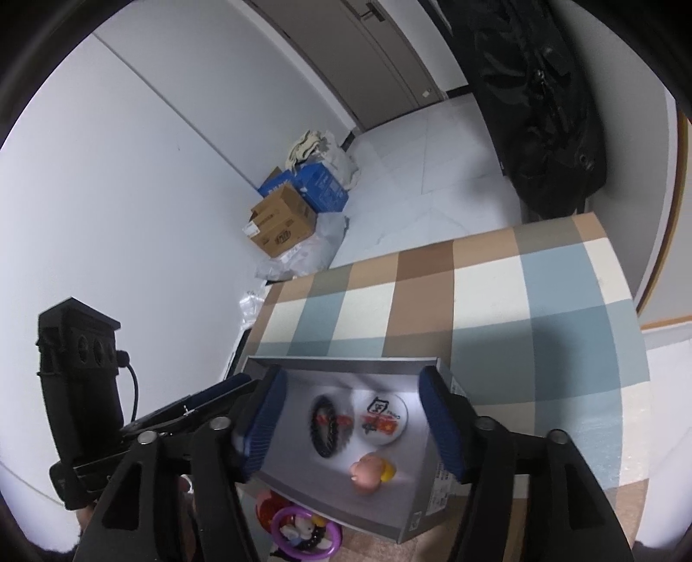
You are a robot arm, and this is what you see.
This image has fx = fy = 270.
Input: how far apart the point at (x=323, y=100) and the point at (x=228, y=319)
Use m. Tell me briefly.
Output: Somewhere around 2.033 meters.
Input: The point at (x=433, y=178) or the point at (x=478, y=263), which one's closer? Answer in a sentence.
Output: The point at (x=478, y=263) is nearer the lens.
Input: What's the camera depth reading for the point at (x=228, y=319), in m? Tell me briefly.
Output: 1.077 meters or so.
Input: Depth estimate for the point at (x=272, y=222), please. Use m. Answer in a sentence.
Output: I'd estimate 1.080 meters.
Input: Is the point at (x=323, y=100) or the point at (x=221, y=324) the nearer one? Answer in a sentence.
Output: The point at (x=221, y=324) is closer.
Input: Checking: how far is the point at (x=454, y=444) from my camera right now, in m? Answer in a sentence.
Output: It's roughly 0.068 meters from the lens.
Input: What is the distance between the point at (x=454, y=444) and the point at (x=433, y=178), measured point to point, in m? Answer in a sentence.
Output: The distance is about 1.254 meters.
